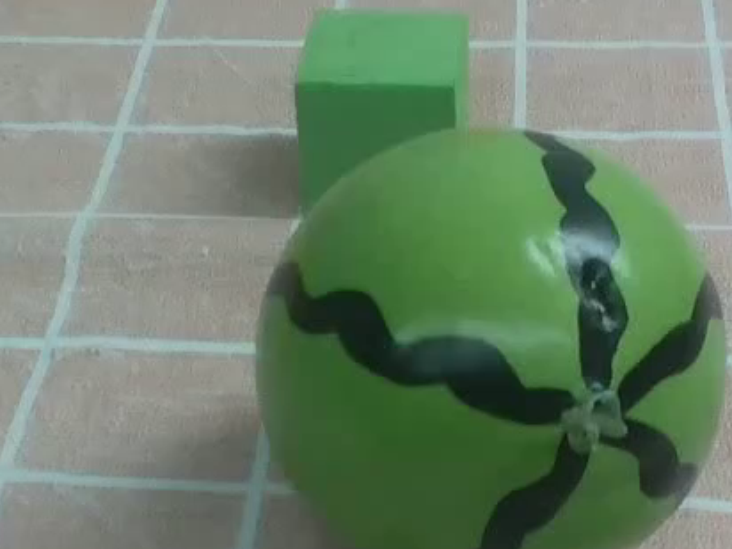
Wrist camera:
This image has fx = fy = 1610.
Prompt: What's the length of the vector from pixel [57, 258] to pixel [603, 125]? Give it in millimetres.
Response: roughly 131 mm

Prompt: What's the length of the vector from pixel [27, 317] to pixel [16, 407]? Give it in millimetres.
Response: roughly 27 mm

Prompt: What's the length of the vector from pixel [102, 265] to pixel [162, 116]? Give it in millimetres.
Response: roughly 56 mm

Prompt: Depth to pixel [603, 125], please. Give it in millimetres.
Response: roughly 384 mm

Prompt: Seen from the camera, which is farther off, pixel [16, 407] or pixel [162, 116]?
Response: pixel [162, 116]

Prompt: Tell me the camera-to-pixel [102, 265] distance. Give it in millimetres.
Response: roughly 349 mm

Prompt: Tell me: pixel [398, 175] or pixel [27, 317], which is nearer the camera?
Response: pixel [398, 175]

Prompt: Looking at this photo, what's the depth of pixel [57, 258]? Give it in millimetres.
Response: roughly 351 mm

